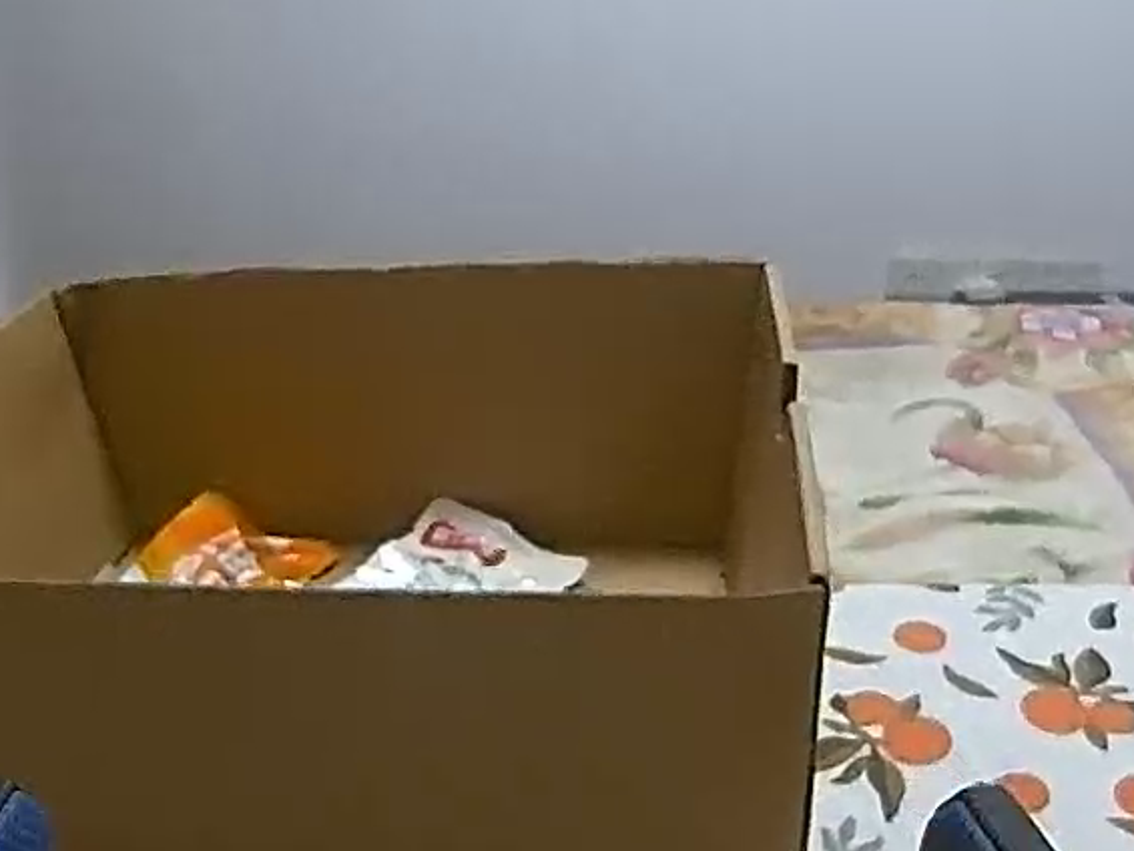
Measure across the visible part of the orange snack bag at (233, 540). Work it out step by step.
Real size ≈ 7.9 cm
Opposite edges: (154, 535), (338, 548)
Size in the image = sqrt((338 - 154)^2 + (548 - 535)^2) = 184 px
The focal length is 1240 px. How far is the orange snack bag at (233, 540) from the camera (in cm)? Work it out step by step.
Depth = focal length * real size / size in the image = 1240 * 7.9 / 184 = 53.2 cm
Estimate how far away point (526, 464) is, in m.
0.51
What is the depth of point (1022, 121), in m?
2.00
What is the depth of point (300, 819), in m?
0.31
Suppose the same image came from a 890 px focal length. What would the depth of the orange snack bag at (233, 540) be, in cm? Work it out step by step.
Depth = focal length * real size / size in the image = 890 * 7.9 / 184 = 38.2 cm
